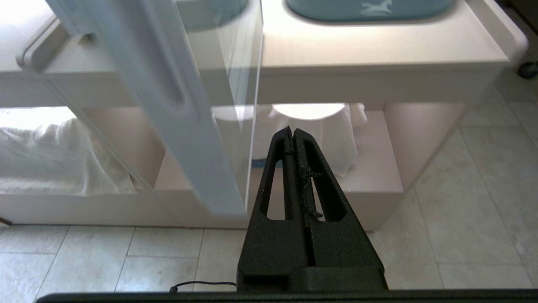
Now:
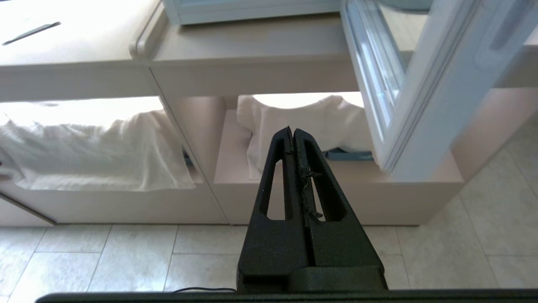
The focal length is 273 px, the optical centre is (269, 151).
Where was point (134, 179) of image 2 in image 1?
[75, 184]
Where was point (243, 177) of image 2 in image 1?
[183, 184]
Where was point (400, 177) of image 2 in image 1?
[219, 213]
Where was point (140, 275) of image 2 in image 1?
[92, 277]
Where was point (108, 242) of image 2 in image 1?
[64, 243]
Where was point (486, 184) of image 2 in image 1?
[446, 190]
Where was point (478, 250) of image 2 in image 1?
[431, 257]
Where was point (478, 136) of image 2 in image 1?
[414, 146]
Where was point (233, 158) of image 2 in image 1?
[176, 163]
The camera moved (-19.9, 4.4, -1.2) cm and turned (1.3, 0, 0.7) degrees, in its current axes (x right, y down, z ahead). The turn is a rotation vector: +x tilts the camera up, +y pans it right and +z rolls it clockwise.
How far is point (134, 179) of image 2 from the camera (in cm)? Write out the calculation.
In image 1: (75, 184)
Lens distortion: small
Without the rotation = (75, 184) rotated by (-1.3, 0, -0.7) degrees = (75, 193)
Parallax in x = 75 - 134 = -59 px
Pixels from centre = 75 - 269 = -194 px
Depth = (focal length * move right - pixels from centre * move ahead) / parallax = (273 * (-19.9) - (-194) * (-1.2)) / (-59) = (-5432.7 - 232.8) / (-59) = -5665.5 / (-59) = 96.0 cm
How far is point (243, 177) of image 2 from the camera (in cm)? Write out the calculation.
In image 1: (183, 184)
Lens distortion: small
Without the rotation = (183, 184) rotated by (-1.3, 0, -0.7) degrees = (183, 191)
Parallax in x = 183 - 243 = -60 px
Pixels from centre = 183 - 269 = -86 px
Depth = (focal length * move right - pixels from centre * move ahead) / parallax = (273 * (-19.9) - (-86) * (-1.2)) / (-60) = (-5432.7 - 103.2) / (-60) = -5535.9 / (-60) = 92.3 cm
